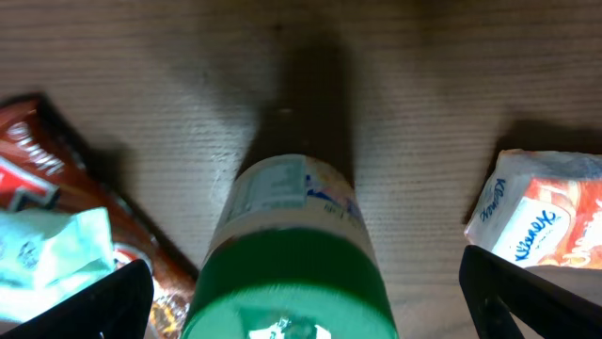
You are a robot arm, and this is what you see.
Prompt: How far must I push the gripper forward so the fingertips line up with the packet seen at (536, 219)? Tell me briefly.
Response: 0.041 metres along the approach axis.

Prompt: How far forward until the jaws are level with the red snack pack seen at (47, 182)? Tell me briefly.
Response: Around 0.046 metres forward.

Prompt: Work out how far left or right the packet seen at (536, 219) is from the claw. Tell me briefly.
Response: Estimate: 0.105 metres right.

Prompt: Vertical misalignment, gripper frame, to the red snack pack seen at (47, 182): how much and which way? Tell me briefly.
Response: Should be 0.010 metres up.

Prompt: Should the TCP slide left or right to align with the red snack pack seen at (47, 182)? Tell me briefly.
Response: Left for the red snack pack seen at (47, 182).

